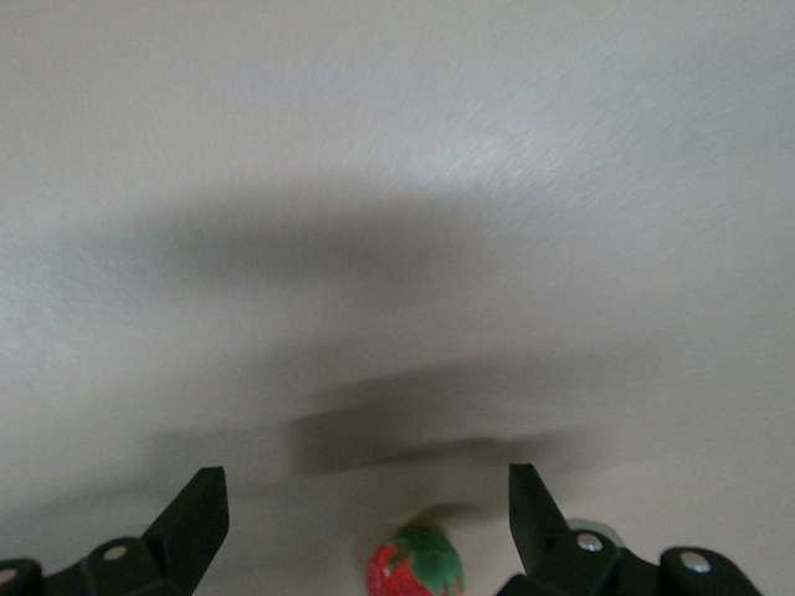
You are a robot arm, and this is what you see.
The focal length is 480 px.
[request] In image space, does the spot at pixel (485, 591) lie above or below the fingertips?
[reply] below
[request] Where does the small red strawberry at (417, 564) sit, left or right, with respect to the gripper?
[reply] right
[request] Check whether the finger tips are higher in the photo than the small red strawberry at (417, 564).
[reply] yes
